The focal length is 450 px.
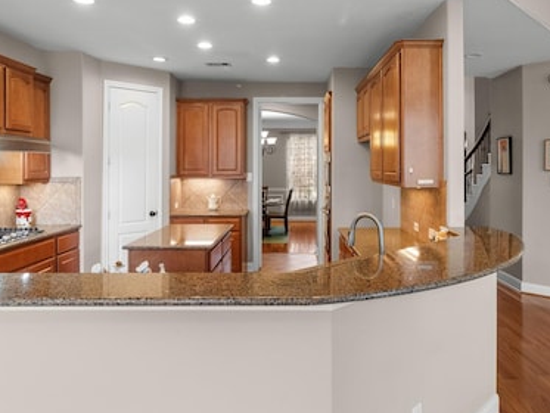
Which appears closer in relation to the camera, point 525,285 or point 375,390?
point 375,390

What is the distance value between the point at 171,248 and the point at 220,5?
1.88m

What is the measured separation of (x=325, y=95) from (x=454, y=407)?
472cm

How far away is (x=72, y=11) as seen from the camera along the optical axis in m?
3.41

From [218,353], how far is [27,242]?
282 centimetres

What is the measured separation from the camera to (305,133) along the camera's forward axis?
42.0ft

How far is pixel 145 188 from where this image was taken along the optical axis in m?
5.51

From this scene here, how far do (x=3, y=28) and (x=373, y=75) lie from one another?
3.28 metres

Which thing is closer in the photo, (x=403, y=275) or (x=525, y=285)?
(x=403, y=275)

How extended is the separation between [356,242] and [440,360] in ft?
6.58

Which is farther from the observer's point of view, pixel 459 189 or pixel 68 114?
pixel 68 114

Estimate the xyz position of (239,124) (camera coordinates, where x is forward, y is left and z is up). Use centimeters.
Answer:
(613, 48, 114)

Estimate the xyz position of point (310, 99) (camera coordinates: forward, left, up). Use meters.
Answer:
(6.28, -0.51, 1.54)

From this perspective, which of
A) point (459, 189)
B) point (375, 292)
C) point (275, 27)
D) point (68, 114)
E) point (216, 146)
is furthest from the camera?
point (216, 146)

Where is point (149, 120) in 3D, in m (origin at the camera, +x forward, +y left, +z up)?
(5.52, 1.54, 1.08)

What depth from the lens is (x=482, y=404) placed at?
8.23ft

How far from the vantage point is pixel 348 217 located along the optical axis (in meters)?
5.46

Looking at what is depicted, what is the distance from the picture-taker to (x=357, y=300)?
1.52m

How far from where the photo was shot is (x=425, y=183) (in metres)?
3.14

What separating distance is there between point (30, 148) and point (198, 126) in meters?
2.35

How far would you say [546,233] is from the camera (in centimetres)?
497

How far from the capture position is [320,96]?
6.28 meters

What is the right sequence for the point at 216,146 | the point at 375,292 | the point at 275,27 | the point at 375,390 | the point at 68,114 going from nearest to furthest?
the point at 375,292 → the point at 375,390 → the point at 275,27 → the point at 68,114 → the point at 216,146
